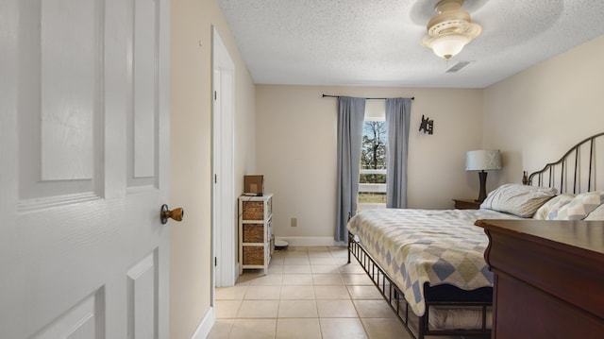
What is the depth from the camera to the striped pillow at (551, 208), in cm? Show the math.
Opposite edges: (535, 219), (568, 193)
Physical size across the view ~ 36.5 cm
Size in pixels = sqrt((568 - 535)**2 + (219 - 193)**2) = 42 px
Focal length ~ 270 px
Distance from the camera = focal length * physical size / size in pixels = 270 * 36.5 / 42 = 234.6 cm
